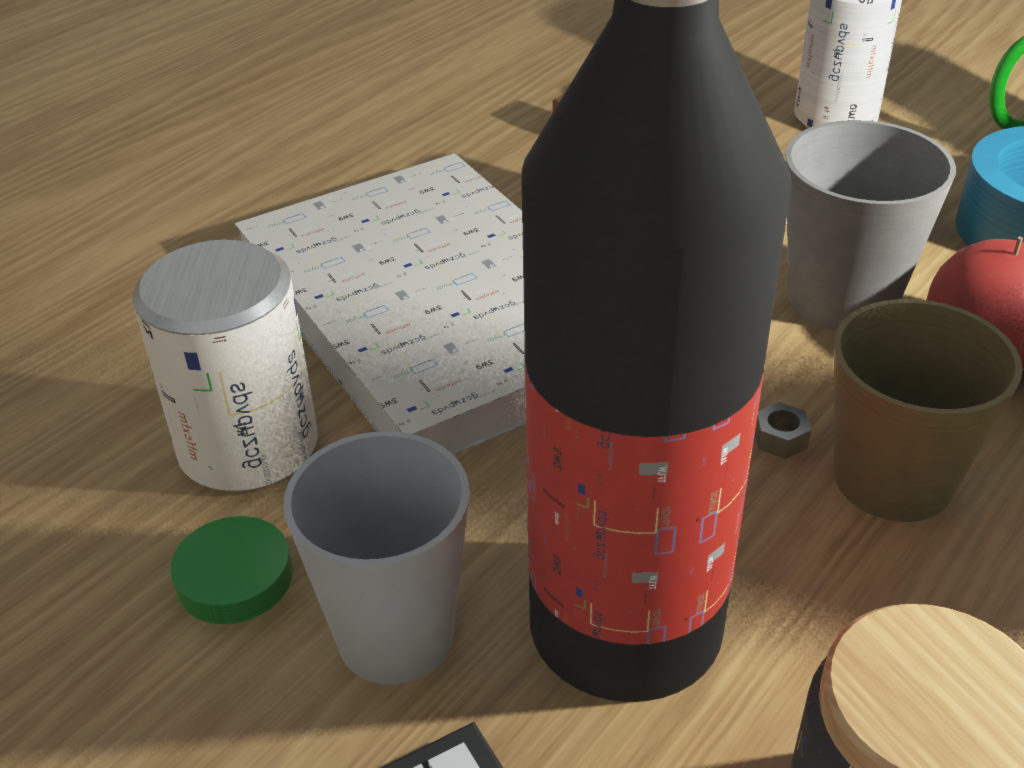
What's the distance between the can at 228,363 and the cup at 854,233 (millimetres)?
approx 337 mm
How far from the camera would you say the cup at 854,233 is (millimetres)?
Maybe 643 mm.
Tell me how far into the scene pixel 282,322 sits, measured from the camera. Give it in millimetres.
Roughly 561 mm from the viewpoint.
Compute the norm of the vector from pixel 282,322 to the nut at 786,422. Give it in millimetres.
268 mm or so.
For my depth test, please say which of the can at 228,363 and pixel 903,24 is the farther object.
Pixel 903,24.
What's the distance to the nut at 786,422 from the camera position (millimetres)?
It's about 631 mm away.
